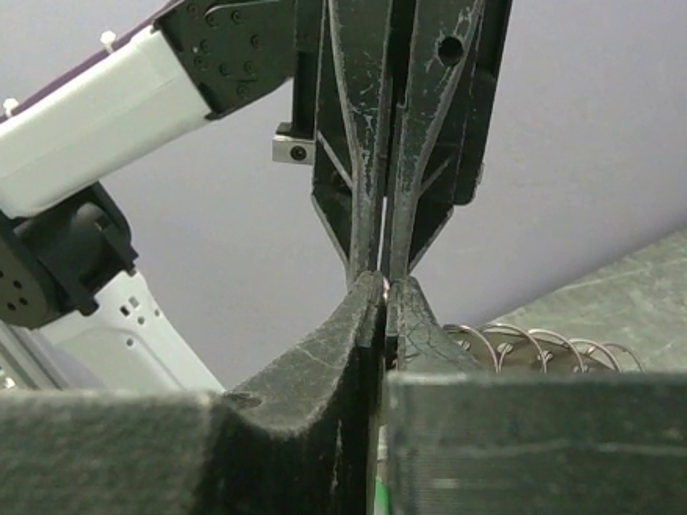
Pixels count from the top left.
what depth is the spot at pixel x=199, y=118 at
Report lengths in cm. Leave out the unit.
34
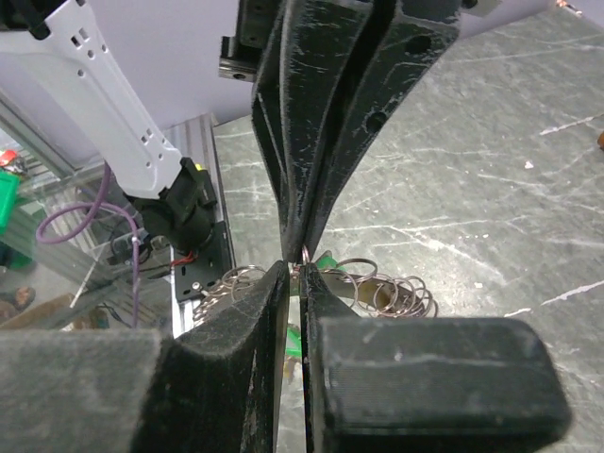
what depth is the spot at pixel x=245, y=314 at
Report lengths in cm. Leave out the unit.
9
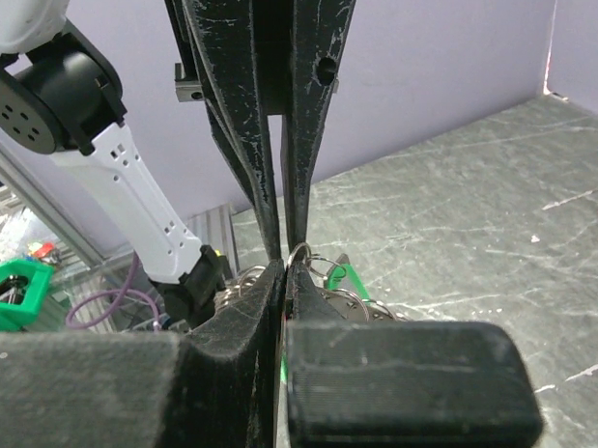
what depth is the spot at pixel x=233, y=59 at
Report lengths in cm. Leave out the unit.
13
